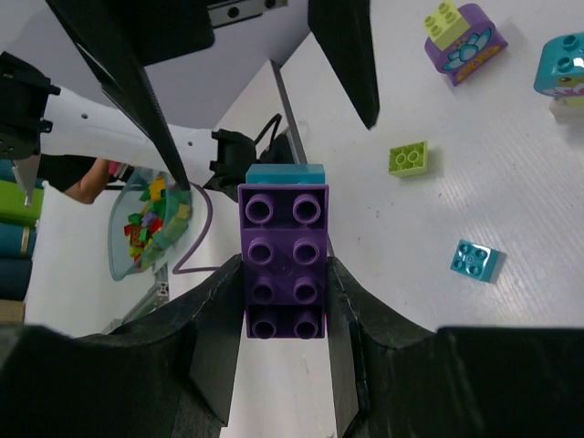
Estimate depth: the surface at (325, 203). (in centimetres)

Around 12.9 centimetres

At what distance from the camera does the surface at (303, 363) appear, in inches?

Around 19.4 inches

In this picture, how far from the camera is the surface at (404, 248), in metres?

Around 0.410 metres

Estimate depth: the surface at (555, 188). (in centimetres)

Around 30.8 centimetres

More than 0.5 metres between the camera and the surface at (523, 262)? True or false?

False

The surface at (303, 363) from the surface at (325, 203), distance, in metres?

Around 0.419 metres

